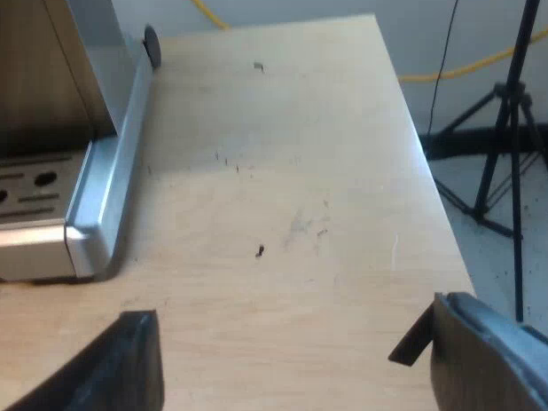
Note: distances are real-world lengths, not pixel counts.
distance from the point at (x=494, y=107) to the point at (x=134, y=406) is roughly 151.0 centimeters
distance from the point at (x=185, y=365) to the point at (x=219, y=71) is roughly 38.8 centimeters
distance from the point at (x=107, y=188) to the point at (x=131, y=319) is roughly 36.7 centimeters
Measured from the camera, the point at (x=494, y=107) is 144.4 centimeters away.
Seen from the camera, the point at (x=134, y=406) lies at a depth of 9.4 centimeters.
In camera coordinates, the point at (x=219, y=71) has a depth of 65.9 centimeters.
